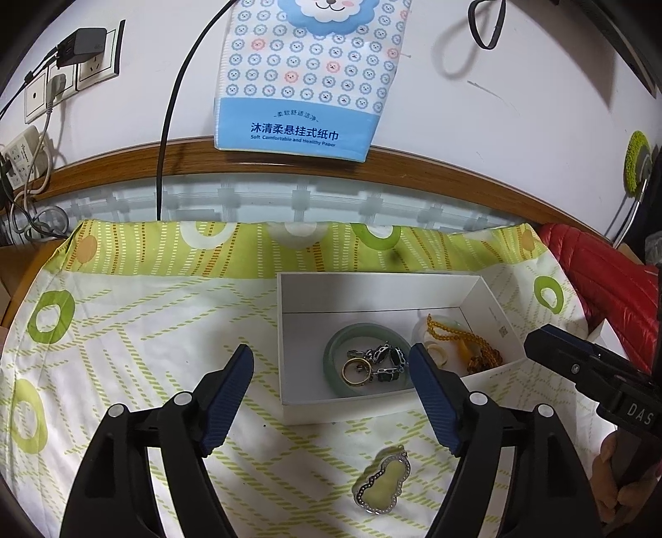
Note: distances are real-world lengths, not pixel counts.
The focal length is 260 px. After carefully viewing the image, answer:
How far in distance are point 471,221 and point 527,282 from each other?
0.430 ft

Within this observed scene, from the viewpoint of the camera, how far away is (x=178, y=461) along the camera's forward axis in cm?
4.3

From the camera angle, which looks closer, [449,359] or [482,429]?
[482,429]

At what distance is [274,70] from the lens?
14.9cm

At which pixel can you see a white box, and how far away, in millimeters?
[364, 286], 195 millimeters

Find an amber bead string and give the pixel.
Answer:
(468, 339)

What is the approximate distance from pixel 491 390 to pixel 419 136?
300 mm

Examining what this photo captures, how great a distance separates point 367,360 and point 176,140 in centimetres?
30.6

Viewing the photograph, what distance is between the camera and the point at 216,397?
2.87 inches

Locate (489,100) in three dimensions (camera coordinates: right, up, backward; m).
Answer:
(0.219, 0.250, -0.233)

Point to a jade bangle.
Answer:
(332, 348)

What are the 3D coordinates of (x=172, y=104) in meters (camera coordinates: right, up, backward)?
(-0.138, 0.153, -0.148)

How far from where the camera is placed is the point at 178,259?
224mm

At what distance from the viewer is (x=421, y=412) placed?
6.21 inches

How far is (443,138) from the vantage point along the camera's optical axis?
278 millimetres

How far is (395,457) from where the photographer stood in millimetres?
133

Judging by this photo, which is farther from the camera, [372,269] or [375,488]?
[372,269]

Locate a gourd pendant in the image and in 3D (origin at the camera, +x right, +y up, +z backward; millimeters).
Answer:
(383, 480), at (32, -124, -120)

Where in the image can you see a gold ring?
[357, 371]

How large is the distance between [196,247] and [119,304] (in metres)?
0.100

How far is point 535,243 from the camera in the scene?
313mm

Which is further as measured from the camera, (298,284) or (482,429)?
(298,284)

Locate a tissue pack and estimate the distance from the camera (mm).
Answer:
(306, 75), 157 mm
